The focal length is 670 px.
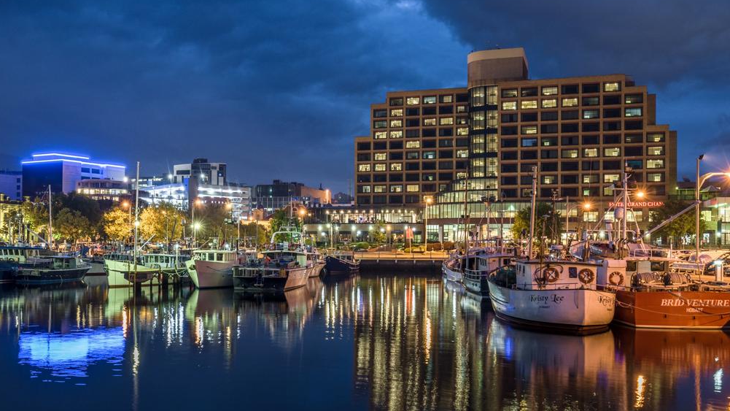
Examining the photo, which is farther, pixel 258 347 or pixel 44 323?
pixel 44 323

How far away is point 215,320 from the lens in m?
44.7

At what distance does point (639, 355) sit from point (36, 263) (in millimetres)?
65817

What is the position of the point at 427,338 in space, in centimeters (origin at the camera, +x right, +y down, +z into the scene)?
(354, 754, 3829)

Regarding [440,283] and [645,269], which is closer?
[645,269]

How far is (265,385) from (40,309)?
102 feet

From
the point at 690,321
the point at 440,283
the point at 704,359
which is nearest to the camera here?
the point at 704,359

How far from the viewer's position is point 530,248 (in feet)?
153

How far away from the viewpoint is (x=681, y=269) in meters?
45.8

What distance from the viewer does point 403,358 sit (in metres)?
32.3

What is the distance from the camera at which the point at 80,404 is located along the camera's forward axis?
23607 mm

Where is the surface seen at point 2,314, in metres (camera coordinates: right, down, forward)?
(-26.15, 7.85, 47.16)

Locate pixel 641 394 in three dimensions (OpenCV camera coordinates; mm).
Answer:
(10387, 7113, 25813)

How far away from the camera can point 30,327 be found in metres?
41.2

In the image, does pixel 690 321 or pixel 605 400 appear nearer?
pixel 605 400

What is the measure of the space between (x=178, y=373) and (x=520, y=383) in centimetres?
1442

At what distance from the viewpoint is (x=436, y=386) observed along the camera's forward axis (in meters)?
26.5

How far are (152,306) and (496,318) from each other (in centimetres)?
2709

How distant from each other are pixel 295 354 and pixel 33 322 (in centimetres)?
2089

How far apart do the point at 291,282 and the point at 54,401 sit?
42.7 meters

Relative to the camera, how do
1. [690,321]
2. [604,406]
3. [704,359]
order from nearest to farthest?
[604,406] < [704,359] < [690,321]

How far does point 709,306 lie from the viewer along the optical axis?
37.3 meters

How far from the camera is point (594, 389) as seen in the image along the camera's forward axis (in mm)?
26476
